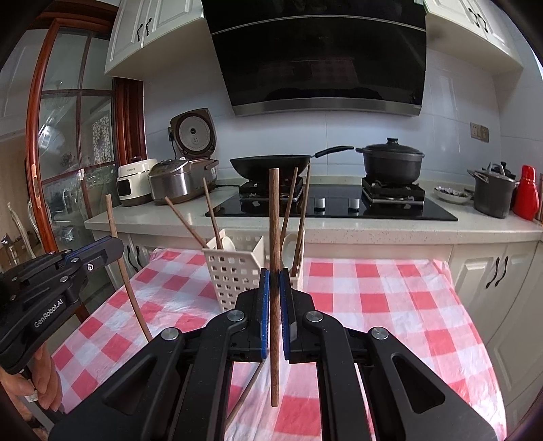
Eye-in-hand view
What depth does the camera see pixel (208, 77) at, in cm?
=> 95.3 cm
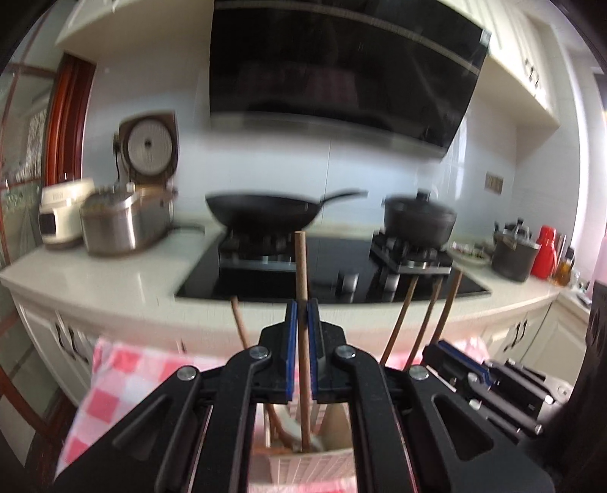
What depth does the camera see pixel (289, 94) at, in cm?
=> 62.1 cm
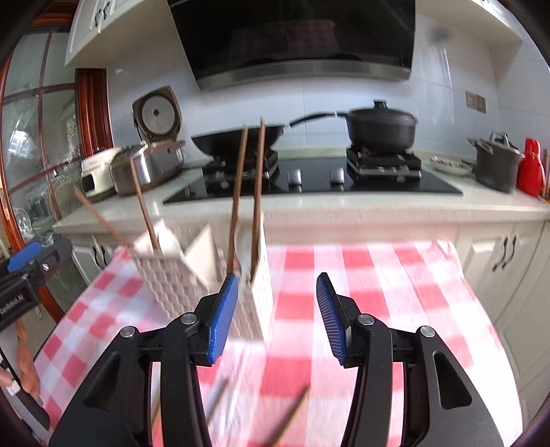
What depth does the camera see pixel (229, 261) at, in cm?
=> 25.4 cm
